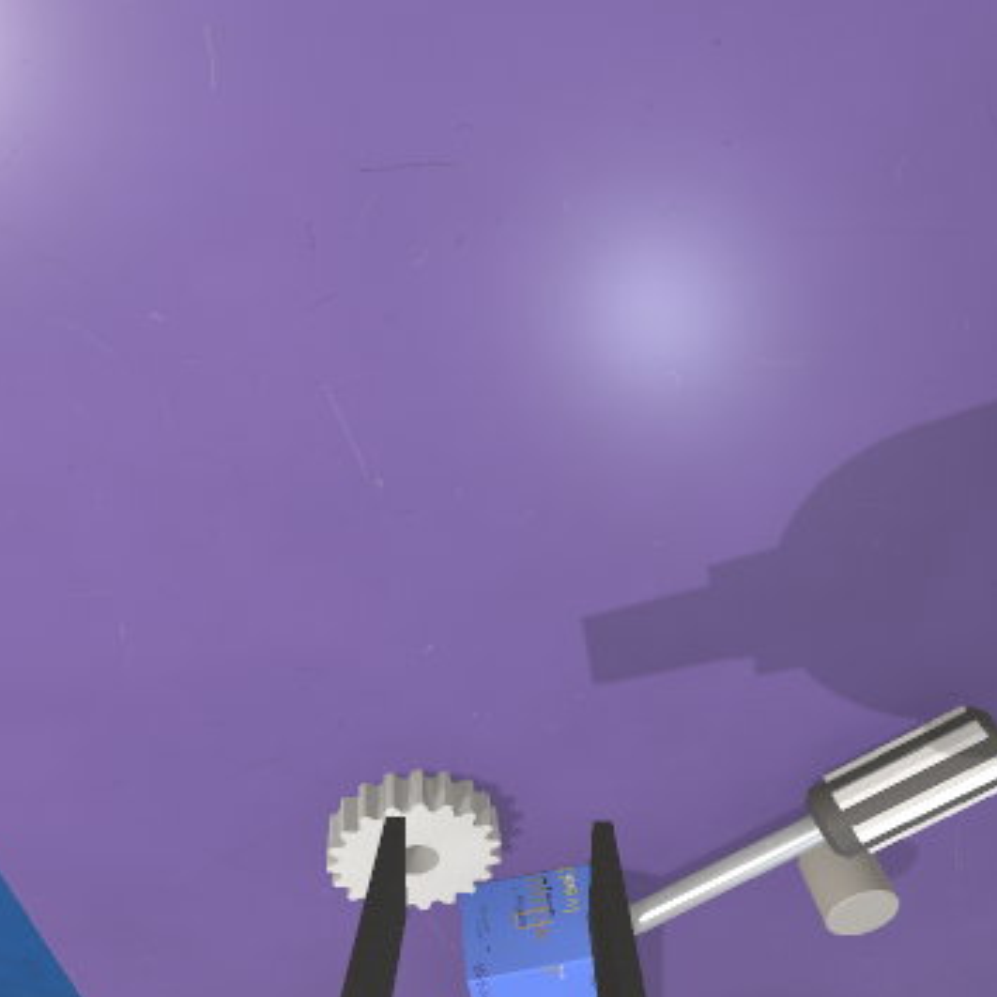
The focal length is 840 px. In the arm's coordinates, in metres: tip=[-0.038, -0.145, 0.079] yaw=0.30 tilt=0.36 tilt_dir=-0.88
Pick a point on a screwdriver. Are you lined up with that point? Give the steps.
Screwdriver: at (866, 806)
Spot straight below the gripper: (464, 615)
Offset right in the picture ≈ 0.130 m
Offset up in the picture ≈ -0.076 m
Picture right, in the arm's axes = (cos(yaw), sin(yaw)) = (cos(0.30), sin(0.30)) = (0.955, 0.296)
Picture up, in the arm's axes = (-sin(yaw), cos(yaw)) = (-0.296, 0.955)
Move = offset right × picture right + offset up × picture up = 0.130 × (0.955, 0.296) + (-0.076) × (-0.296, 0.955) = (0.147, -0.034) m
Target = tip + move = (-0.038, -0.145) + (0.147, -0.034) = (0.109, -0.179) m
Distance to move = √(0.147² + (-0.034)²) = 0.151 m
Lined up (within 0.02 m)? 0.151 ≥ 0.02, so no
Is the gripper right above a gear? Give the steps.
Gear: at (429, 820)
Spot straight below the gripper: (464, 615)
Offset right in the picture ≈ -0.013 m
Offset up in the picture ≈ -0.071 m
Picture right, in the arm's axes = (cos(yaw), sin(yaw)) = (cos(0.30), sin(0.30)) = (0.955, 0.296)
Picture up, in the arm's axes = (-sin(yaw), cos(yaw)) = (-0.296, 0.955)
Move = offset right × picture right + offset up × picture up = -0.013 × (0.955, 0.296) + (-0.071) × (-0.296, 0.955) = (0.009, -0.072) m
Target = tip + move = (-0.038, -0.145) + (0.009, -0.072) = (-0.029, -0.217) m
Distance to move = √(0.009² + (-0.072)²) = 0.073 m
Lined up (within 0.02 m)? 0.073 ≥ 0.02, so no
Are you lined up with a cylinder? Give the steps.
Cylinder: at (849, 891)
Spot straight below the gripper: (464, 615)
Offset right in the picture ≈ 0.135 m
Offset up in the picture ≈ -0.120 m
Picture right, in the arm's axes = (cos(yaw), sin(yaw)) = (cos(0.30), sin(0.30)) = (0.955, 0.296)
Picture up, in the arm's axes = (-sin(yaw), cos(yaw)) = (-0.296, 0.955)
Move = offset right × picture right + offset up × picture up = 0.135 × (0.955, 0.296) + (-0.120) × (-0.296, 0.955) = (0.164, -0.075) m
Target = tip + move = (-0.038, -0.145) + (0.164, -0.075) = (0.126, -0.220) m
Distance to move = √(0.164² + (-0.075)²) = 0.180 m
Lined up (within 0.02 m)? 0.180 ≥ 0.02, so no
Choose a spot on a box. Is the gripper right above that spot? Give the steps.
Box: at (533, 973)
Spot straight below the gripper: (464, 615)
Offset right in the picture ≈ 0.019 m
Offset up in the picture ≈ -0.125 m
Picture right, in the arm's axes = (cos(yaw), sin(yaw)) = (cos(0.30), sin(0.30)) = (0.955, 0.296)
Picture up, in the arm's axes = (-sin(yaw), cos(yaw)) = (-0.296, 0.955)
Move = offset right × picture right + offset up × picture up = 0.019 × (0.955, 0.296) + (-0.125) × (-0.296, 0.955) = (0.055, -0.114) m
Target = tip + move = (-0.038, -0.145) + (0.055, -0.114) = (0.017, -0.259) m
Distance to move = √(0.055² + (-0.114)²) = 0.127 m
Lined up (within 0.02 m)? 0.127 ≥ 0.02, so no
